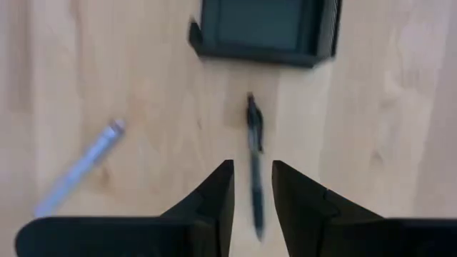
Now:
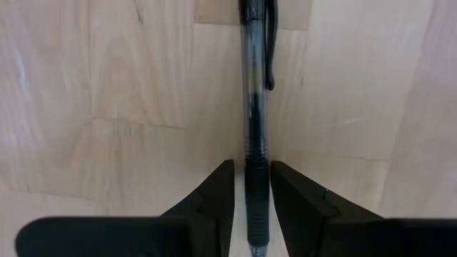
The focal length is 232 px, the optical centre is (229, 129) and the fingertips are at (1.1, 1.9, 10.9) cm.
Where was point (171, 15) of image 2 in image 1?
[214, 125]
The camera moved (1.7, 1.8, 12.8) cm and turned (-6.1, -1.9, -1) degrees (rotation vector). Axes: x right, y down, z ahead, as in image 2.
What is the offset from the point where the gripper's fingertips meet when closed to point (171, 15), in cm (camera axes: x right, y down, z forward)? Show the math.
Same point in image 1: (214, 125)
Lens distortion: small
Corrected for the turn = (214, 125) rotated by (6.1, 1.9, 1) degrees = (222, 100)
Disparity in y = 100 - 15 = 85 px
Pixels from centre = 100 - 129 = -29 px
Depth = (focal length * move down - pixels from centre * move ahead) / disparity = (232 * 1.8 - (-29) * 12.8) / 85 = (417.6 - (-371.2)) / 85 = 788.8 / 85 = 9.3 cm
Right of the camera = (x - centre x) * depth / focal length = (171 - 229) * 9.3 / 232 = -2.3 cm
Down from the camera = (y - centre y) * depth / focal length = (15 - 129) * 9.3 / 232 = -4.6 cm
Offset = (right, down, depth) - fingertips = (-2.3, -4.6, 9.3) - (1.1, 1.9, 10.9) = (-3.4, -6.5, -1.6) cm
If I closed now, would that point be between the fingertips? no
